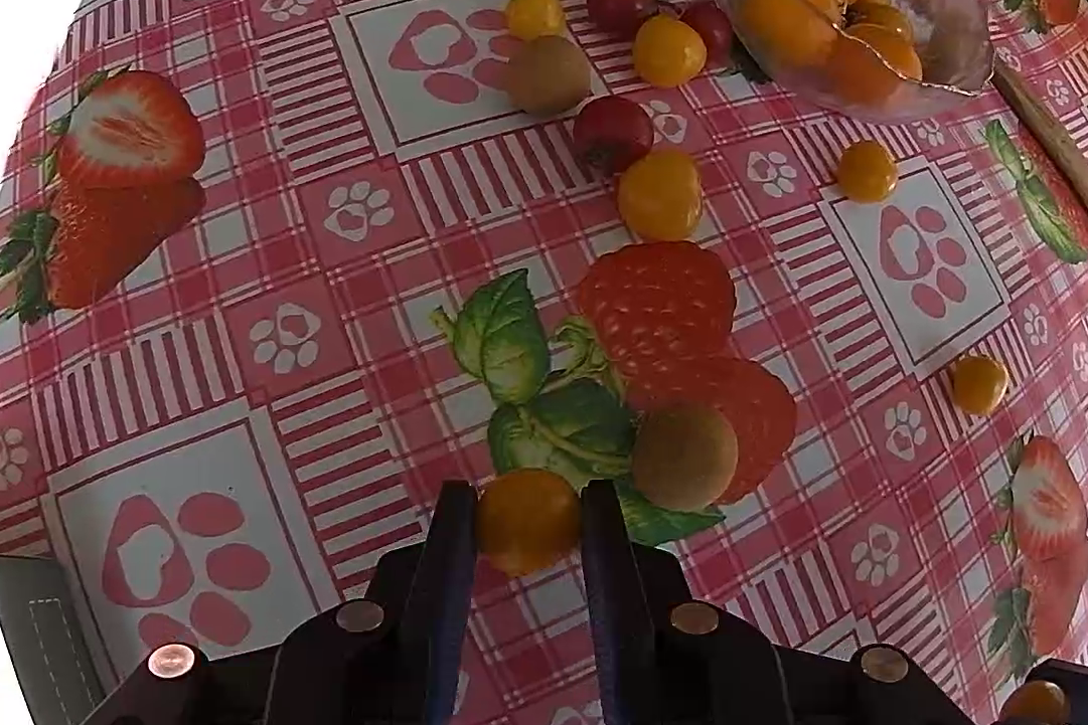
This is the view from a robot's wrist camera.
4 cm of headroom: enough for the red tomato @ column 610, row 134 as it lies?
Yep.
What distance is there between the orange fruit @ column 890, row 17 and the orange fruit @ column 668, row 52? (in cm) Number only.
11.9
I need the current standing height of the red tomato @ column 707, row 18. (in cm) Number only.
1.7
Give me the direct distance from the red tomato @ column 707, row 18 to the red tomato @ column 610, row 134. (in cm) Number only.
6.9
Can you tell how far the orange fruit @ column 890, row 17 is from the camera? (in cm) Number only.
20.3
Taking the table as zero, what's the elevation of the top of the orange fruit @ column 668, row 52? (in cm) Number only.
2.0
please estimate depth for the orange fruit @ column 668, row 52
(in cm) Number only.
17.7
